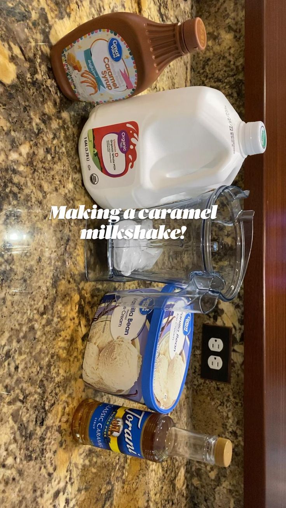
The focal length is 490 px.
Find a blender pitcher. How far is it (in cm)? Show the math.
Position in the image: (186, 254)
Endpoints: (87, 274), (251, 236)
Size in the image = √((251 - 87)² + (274 - 236)²) = 168 px
True size ≈ 24.7 cm
Depth = focal length × true size / size in the image = 490 × 24.7 / 168 = 72.0 cm
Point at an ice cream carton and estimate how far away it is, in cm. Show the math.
Position in the image: (139, 352)
Endpoints: (92, 323), (185, 380)
Size in the image = √((185 - 92)² + (380 - 323)²) = 109 px
True size ≈ 15.4 cm
Depth = focal length × true size / size in the image = 490 × 15.4 / 109 = 69.2 cm
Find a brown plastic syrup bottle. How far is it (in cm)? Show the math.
Position in the image: (121, 54)
Endpoints: (54, 73), (204, 30)
Size in the image = √((204 - 54)² + (73 - 30)²) = 156 px
True size ≈ 19.3 cm
Depth = focal length × true size / size in the image = 490 × 19.3 / 156 = 60.6 cm
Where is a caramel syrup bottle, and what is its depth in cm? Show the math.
Position in the image: (145, 434)
Endpoints: (73, 418), (230, 453)
Size in the image = √((230 - 73)² + (453 - 418)²) = 161 px
True size ≈ 21.9 cm
Depth = focal length × true size / size in the image = 490 × 21.9 / 161 = 66.7 cm
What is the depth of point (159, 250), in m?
0.74
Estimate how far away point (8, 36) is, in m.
0.58
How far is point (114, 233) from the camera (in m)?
0.75
